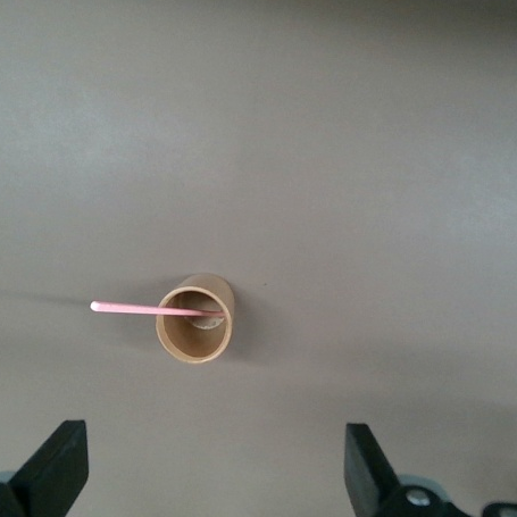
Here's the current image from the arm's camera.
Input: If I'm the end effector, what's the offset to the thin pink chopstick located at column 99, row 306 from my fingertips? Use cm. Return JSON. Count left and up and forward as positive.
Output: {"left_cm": 11.5, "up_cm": 0.7, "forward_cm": 21.4}
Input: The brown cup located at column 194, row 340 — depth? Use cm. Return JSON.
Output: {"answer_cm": 52.1}
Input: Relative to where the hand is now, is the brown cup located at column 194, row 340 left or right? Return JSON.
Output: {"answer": "left"}
